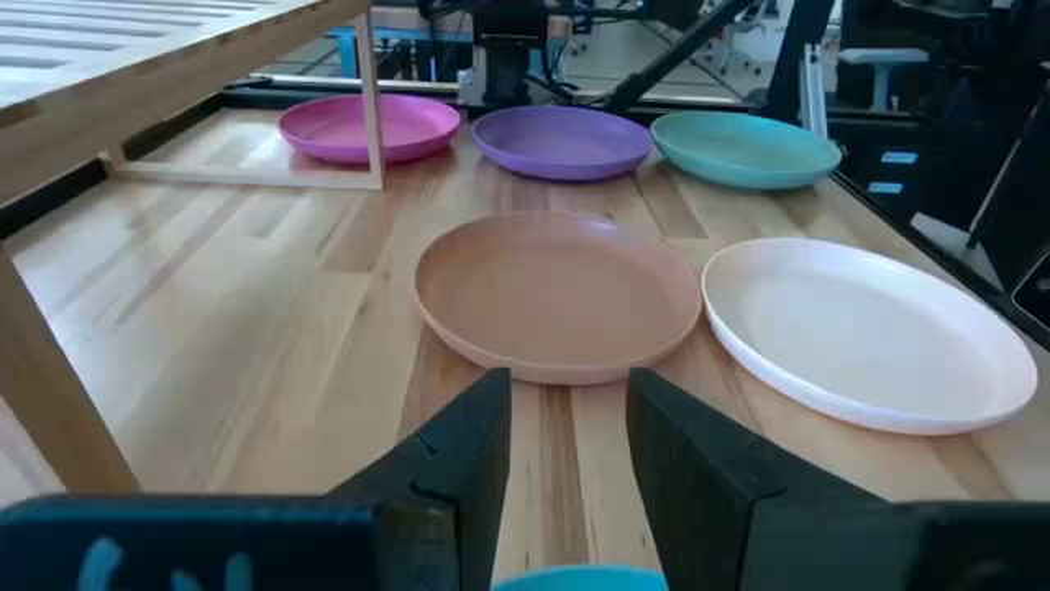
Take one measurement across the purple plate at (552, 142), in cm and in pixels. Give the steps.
True span ≈ 19.1 cm
Opposite edges: (474, 136), (649, 150)
Span in pixels = sqrt((649 - 474)^2 + (150 - 136)^2) = 176 px
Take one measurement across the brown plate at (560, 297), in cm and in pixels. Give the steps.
True span ≈ 18.6 cm
Opposite edges: (417, 297), (701, 297)
Span in pixels = 701 - 417 = 284 px
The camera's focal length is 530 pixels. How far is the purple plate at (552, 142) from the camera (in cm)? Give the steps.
Depth = focal length * true span / span in pixels = 530 * 19.1 / 176 = 57.5 cm
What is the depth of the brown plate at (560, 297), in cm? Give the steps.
Depth = focal length * true span / span in pixels = 530 * 18.6 / 284 = 34.7 cm
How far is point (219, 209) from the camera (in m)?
0.449
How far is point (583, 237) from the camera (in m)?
0.431
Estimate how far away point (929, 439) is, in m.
0.276
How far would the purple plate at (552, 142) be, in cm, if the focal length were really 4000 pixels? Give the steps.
Depth = focal length * true span / span in pixels = 4000 * 19.1 / 176 = 434.1 cm
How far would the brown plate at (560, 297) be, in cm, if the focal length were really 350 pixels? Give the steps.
Depth = focal length * true span / span in pixels = 350 * 18.6 / 284 = 22.9 cm
